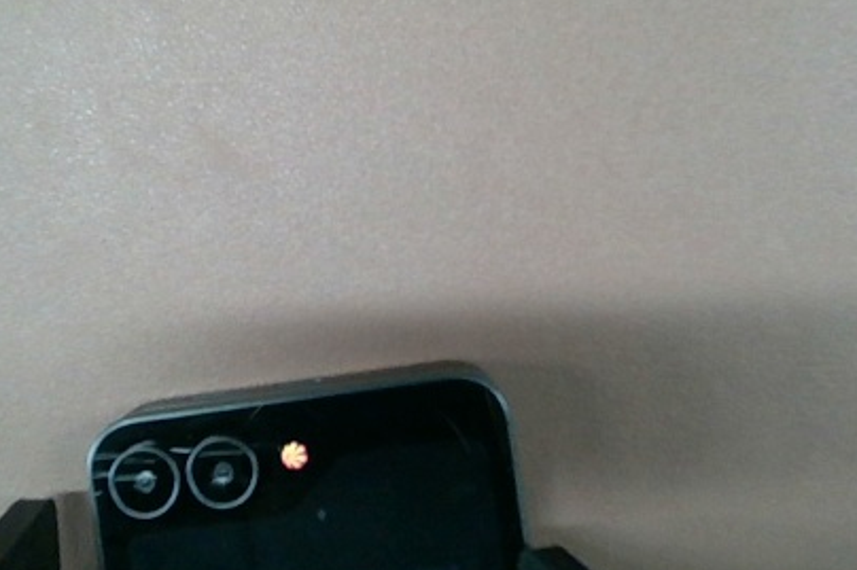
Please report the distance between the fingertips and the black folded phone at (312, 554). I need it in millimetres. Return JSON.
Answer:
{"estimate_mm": 21}
